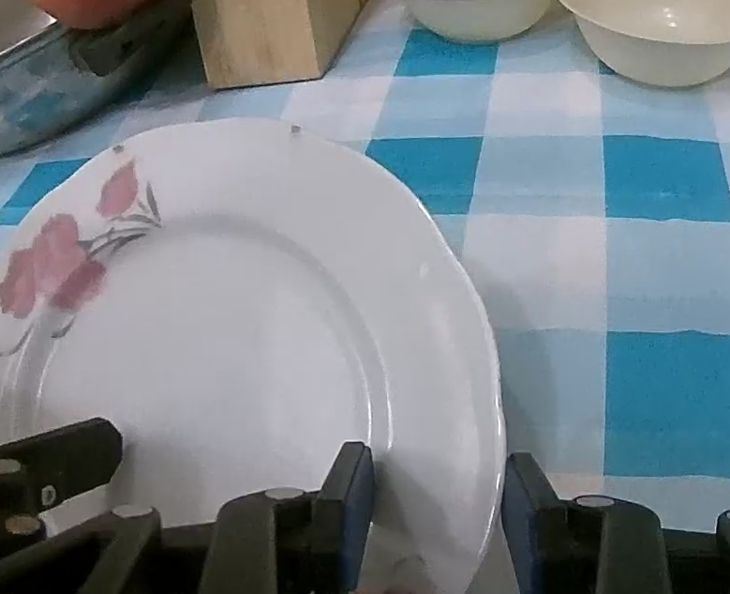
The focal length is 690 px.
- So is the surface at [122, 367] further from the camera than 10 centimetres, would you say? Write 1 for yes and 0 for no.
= 1
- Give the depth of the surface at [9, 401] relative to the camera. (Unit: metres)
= 0.204
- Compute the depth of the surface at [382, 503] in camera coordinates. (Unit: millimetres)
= 145
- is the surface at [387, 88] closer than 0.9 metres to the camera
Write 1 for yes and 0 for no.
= 1
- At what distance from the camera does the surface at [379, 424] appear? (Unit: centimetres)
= 15.3
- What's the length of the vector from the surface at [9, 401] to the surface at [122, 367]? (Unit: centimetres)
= 5.1
